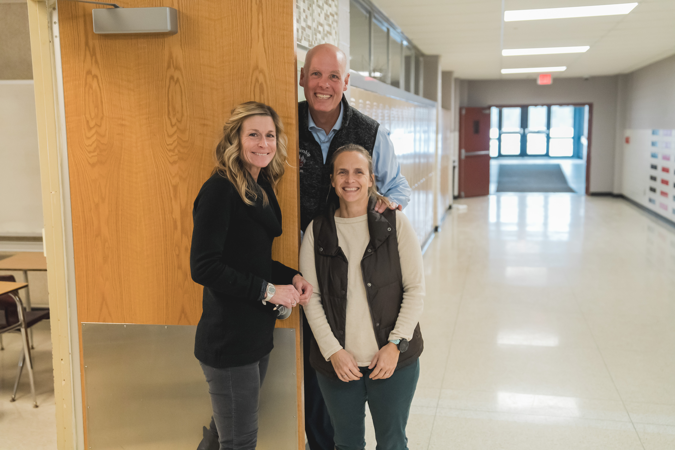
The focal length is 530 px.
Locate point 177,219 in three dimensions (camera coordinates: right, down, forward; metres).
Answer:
(-0.60, -0.02, 1.99)

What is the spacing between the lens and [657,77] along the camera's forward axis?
10.6 meters

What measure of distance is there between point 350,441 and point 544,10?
203 inches

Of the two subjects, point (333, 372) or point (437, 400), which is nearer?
point (333, 372)

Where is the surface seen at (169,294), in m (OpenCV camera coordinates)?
(-0.65, 0.27, 2.04)

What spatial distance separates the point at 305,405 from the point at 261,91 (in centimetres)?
137

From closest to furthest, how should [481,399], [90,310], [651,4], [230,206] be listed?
1. [230,206]
2. [90,310]
3. [481,399]
4. [651,4]

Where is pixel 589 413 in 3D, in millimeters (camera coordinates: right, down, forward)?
(1464, 1090, 3061)

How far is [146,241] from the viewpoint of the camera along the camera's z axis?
6.59ft

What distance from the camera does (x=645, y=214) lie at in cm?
1073

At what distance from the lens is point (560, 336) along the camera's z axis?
4258 millimetres

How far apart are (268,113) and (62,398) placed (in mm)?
1437

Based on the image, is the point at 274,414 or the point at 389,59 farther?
the point at 389,59

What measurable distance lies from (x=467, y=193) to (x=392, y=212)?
40.6 feet

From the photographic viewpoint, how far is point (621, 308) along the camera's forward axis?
490 centimetres

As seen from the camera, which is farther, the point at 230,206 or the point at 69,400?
the point at 69,400

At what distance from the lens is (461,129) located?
13562 mm

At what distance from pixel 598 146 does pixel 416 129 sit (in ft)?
28.7

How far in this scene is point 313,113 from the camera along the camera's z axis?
212cm

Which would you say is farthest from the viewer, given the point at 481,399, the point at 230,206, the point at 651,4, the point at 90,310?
the point at 651,4

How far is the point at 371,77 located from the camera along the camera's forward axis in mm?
4883

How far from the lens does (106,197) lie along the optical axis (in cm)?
200

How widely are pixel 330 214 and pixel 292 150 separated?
28 centimetres
